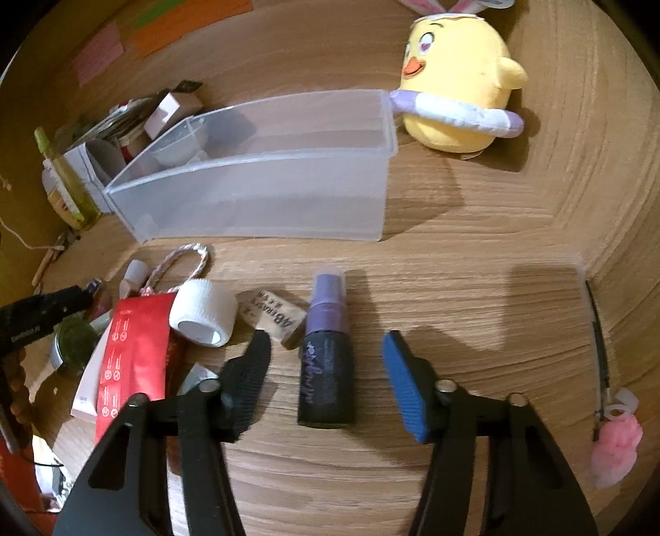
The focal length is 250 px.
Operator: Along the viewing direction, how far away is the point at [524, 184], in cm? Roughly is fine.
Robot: It's 21 centimeters away.
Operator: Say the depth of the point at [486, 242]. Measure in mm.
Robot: I'd estimate 167 millimeters.
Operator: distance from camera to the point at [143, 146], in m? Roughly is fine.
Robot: It's roughly 0.29 meters from the lens.
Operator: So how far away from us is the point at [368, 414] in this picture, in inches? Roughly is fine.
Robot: About 4 inches from the camera.
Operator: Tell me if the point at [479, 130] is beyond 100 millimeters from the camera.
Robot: yes
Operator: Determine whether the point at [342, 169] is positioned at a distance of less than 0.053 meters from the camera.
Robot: no
